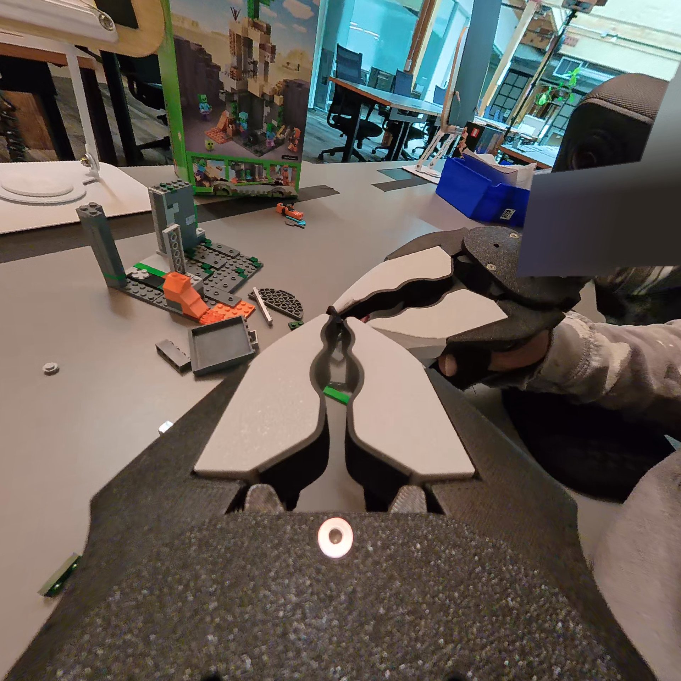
<question>How far off is the black half-round plate @ <282, 298> from whoever took this picture?
1. 12.7 inches
2. 21.3 inches</question>
<answer>1. 12.7 inches</answer>
<question>From the viewpoint of this shot, is the lego box @ <236, 99> under 6 inches away?
1. No
2. Yes</question>
<answer>1. No</answer>
<question>How far is the point at <303, 311> from where the picture was taken?
1. 12.6 inches
2. 8.5 inches</question>
<answer>1. 12.6 inches</answer>
<question>The point at <563, 159> and the point at <595, 519>: how much farther off is the second one?
1. 4.9 inches
2. 3.4 inches
3. 6.9 inches
4. 2.4 inches</question>
<answer>2. 3.4 inches</answer>
<question>Estimate the real-world distance between the lego box @ <236, 99> and the black half-round plate @ <282, 298>.
1. 18.0 inches
2. 12.4 inches</question>
<answer>2. 12.4 inches</answer>
<question>In this photo, does the point at <110, 411> lie less than 11 inches from the point the shot was taken from?
1. No
2. Yes</question>
<answer>2. Yes</answer>
<question>Which is nearer to us in this shot, the point at <26, 490> or the point at <655, 10>?
1. the point at <655, 10>
2. the point at <26, 490></question>
<answer>2. the point at <26, 490></answer>
<question>I'd like the distance from the camera to the point at <328, 476>.
1. 5.2 inches
2. 8.0 inches</question>
<answer>2. 8.0 inches</answer>
